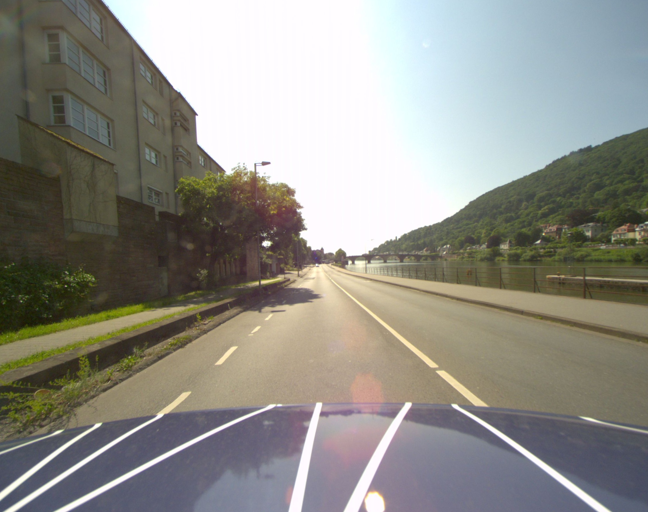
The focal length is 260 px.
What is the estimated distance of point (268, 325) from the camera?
796 cm

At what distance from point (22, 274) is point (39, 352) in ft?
13.3

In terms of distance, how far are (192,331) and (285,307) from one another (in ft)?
16.0

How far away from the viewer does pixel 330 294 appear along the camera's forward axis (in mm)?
15828

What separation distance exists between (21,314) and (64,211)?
385 cm

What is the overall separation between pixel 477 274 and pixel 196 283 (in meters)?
16.8

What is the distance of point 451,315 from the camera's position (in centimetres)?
871

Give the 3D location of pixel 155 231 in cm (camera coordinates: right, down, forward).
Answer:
(-878, -125, 1368)

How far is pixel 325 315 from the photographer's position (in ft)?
29.8

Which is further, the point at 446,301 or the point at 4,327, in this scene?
the point at 446,301

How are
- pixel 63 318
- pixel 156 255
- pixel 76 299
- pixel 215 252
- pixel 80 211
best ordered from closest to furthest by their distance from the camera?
pixel 63 318 < pixel 76 299 < pixel 80 211 < pixel 156 255 < pixel 215 252

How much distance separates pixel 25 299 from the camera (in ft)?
21.5

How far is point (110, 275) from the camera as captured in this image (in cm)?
1055

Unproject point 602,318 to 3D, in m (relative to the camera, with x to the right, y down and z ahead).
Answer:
(7.20, 1.62, 6.88)

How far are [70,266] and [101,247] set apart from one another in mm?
1559

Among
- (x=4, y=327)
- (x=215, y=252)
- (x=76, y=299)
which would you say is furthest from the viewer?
(x=215, y=252)

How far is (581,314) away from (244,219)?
1478 centimetres

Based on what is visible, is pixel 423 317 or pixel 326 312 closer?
pixel 423 317

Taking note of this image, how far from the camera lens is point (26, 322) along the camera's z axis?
258 inches

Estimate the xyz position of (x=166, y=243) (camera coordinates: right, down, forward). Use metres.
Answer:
(-8.24, -0.65, 13.70)

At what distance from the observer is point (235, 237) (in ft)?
57.8

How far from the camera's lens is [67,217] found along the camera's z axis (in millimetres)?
8646
